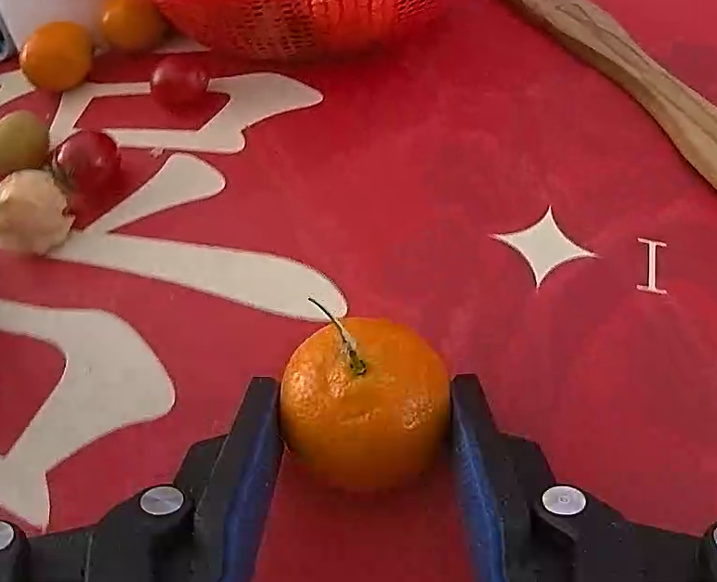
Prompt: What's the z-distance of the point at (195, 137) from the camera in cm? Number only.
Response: 19.5

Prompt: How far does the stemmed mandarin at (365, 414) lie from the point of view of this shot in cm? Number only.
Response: 10.1

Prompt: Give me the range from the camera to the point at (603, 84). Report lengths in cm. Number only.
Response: 19.0

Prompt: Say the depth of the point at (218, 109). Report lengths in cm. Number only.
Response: 20.3

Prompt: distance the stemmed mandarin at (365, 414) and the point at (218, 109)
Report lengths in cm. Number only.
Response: 14.6

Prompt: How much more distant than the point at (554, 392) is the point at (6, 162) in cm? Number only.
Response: 5.4

